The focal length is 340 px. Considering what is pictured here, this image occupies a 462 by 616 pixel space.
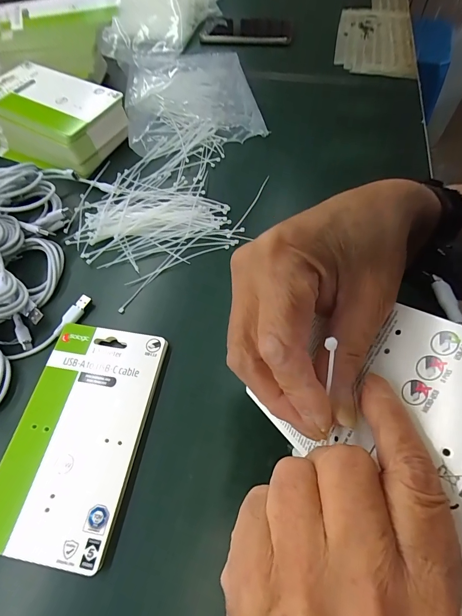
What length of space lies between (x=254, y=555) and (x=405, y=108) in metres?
0.543

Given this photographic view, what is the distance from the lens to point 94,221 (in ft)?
1.265

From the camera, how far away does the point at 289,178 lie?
1.699 feet

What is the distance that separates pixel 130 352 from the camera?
0.315 m

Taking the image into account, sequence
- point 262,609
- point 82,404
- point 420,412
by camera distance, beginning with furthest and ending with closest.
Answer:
1. point 82,404
2. point 420,412
3. point 262,609

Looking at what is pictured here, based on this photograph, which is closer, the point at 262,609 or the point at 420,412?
the point at 262,609

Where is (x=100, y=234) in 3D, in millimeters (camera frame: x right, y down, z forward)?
(-144, -82, 381)

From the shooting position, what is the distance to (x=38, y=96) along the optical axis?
43.5 cm

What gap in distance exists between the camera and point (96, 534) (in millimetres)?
245

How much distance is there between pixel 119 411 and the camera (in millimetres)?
288

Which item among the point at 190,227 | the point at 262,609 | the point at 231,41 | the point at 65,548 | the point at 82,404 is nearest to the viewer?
the point at 262,609

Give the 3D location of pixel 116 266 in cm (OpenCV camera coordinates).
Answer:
(-12.3, -4.5, 37.1)

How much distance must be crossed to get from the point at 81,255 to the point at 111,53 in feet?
1.425

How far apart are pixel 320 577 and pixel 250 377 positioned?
0.080 m

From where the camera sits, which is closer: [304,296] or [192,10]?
[304,296]

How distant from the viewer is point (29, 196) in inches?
16.26

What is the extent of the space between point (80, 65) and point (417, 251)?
0.515 meters

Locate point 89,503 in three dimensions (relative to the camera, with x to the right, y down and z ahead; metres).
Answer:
(-0.105, 0.144, 0.255)

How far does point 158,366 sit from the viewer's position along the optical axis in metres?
0.309

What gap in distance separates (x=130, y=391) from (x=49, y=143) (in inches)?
12.74

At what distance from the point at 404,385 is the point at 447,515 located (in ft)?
0.175

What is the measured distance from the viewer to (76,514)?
9.89 inches

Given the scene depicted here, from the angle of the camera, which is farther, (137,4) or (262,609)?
(137,4)
